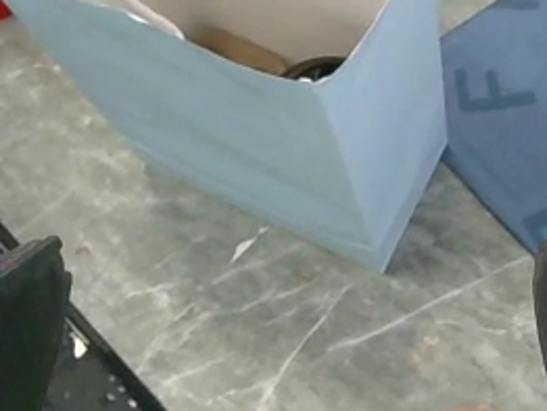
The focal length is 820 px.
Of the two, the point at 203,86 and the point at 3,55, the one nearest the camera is the point at 203,86.
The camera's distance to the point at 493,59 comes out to 61.4 centimetres.
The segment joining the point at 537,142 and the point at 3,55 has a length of 45.9 centimetres.
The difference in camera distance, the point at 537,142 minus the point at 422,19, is 17.3 centimetres.
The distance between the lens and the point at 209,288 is 60.0 centimetres.
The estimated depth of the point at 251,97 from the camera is 37.8 centimetres.
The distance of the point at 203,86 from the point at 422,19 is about 11.7 centimetres.
